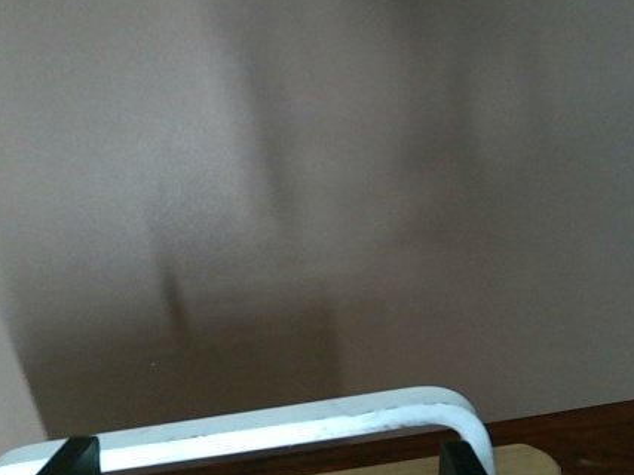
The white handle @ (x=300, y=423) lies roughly 1.5 cm from the fingertips.
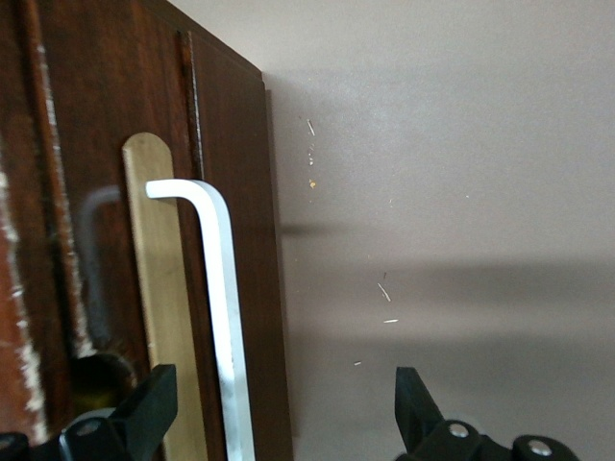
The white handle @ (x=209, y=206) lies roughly 8.1 cm from the fingertips.
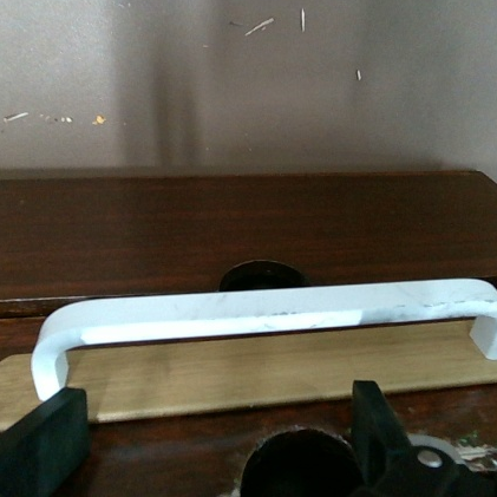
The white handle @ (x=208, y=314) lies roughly 4.3 cm from the fingertips.
